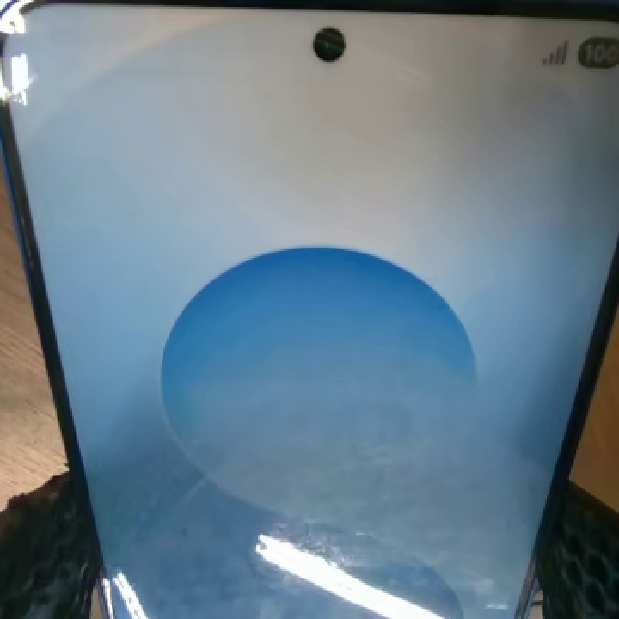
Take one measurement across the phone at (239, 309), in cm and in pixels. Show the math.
Physical size ≈ 7.3 cm
Edge pixels: (35, 309), (614, 309)
Size in the image = 614 - 35 = 579 px
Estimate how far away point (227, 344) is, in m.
0.073
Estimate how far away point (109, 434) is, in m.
0.079
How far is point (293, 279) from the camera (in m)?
0.069
